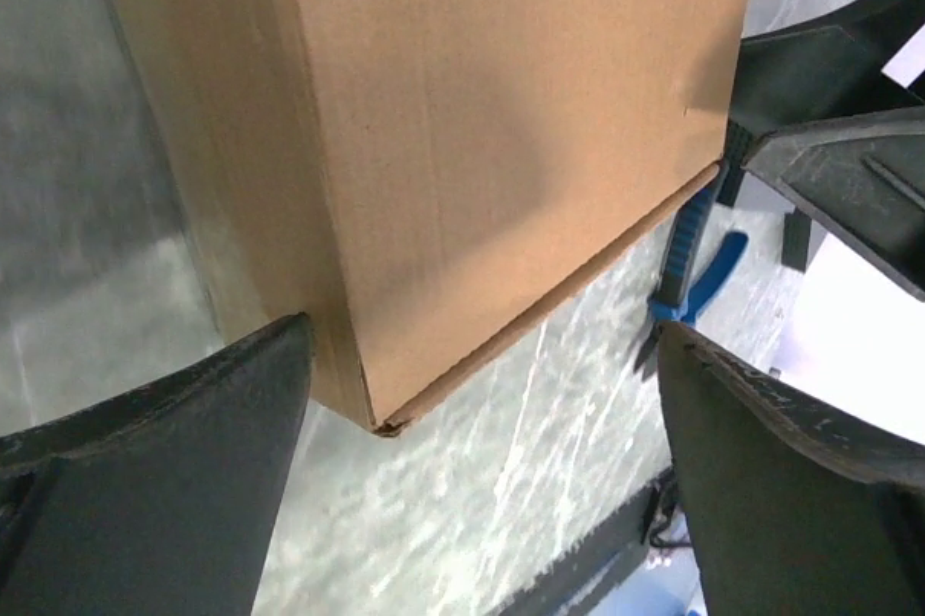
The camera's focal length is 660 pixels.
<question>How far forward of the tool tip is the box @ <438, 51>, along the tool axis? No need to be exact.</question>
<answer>3 centimetres.</answer>
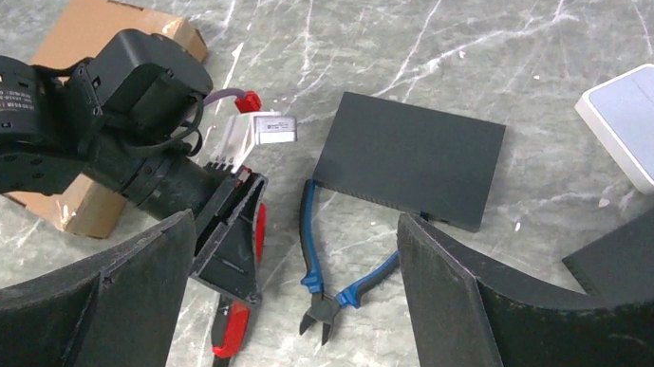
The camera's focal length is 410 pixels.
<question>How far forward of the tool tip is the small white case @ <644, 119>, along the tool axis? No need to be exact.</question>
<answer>18 centimetres.</answer>
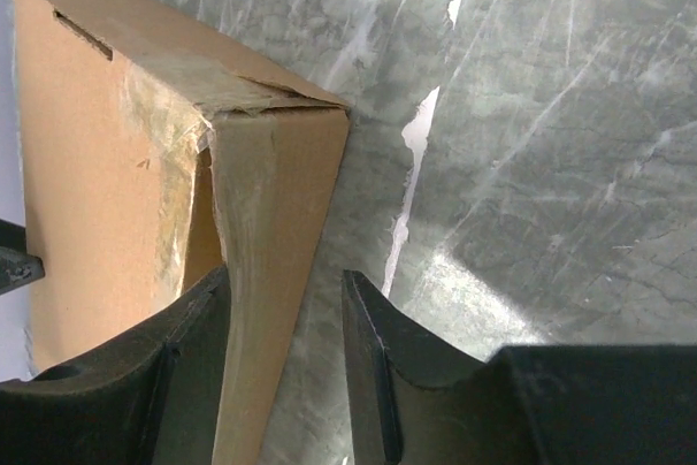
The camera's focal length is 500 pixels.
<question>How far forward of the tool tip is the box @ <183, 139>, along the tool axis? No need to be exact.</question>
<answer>3 centimetres.</answer>
